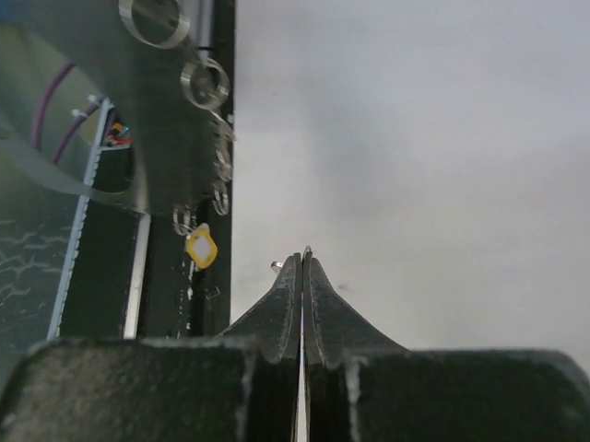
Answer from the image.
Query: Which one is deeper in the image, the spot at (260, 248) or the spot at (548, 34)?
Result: spot at (548, 34)
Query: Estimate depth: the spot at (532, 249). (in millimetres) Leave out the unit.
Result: 368
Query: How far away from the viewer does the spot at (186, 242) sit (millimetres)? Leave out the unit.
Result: 396
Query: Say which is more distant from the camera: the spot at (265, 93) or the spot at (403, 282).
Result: spot at (265, 93)
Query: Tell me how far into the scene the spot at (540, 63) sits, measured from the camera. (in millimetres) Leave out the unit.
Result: 488
